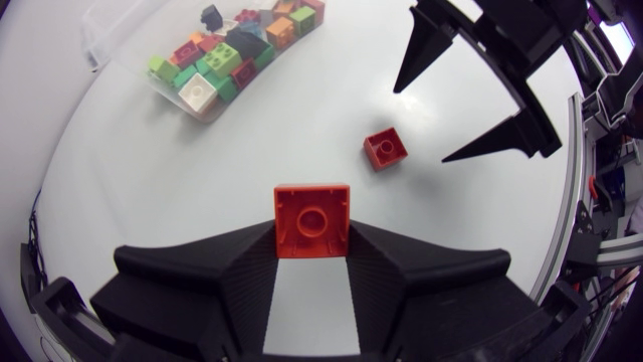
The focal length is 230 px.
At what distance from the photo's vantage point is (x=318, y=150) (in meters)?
0.233

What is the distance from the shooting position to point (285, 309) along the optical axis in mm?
190

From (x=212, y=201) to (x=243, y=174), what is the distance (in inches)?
1.80

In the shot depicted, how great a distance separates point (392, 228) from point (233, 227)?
6.22 inches

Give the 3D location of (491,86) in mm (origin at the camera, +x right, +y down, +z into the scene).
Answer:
(265, -114, 244)

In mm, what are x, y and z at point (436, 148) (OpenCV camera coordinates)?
(138, -17, 225)

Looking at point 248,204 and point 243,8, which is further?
point 248,204

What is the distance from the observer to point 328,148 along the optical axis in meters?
0.233

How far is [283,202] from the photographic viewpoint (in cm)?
9.6

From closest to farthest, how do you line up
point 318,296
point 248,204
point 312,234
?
point 312,234, point 318,296, point 248,204

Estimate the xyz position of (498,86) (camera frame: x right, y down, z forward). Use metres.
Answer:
(0.283, -0.117, 0.244)

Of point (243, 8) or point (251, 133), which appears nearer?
point (243, 8)

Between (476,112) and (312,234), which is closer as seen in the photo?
(312,234)

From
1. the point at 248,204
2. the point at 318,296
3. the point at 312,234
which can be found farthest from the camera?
the point at 248,204

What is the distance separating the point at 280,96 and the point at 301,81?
0.101 ft

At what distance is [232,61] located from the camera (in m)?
0.215

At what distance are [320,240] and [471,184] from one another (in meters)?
0.210

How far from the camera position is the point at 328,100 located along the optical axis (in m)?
0.248

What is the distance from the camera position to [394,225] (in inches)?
8.12

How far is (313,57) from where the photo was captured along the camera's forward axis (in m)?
0.268

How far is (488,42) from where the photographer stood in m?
0.101

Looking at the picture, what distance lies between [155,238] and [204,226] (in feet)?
0.252

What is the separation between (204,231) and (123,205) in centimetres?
14.6
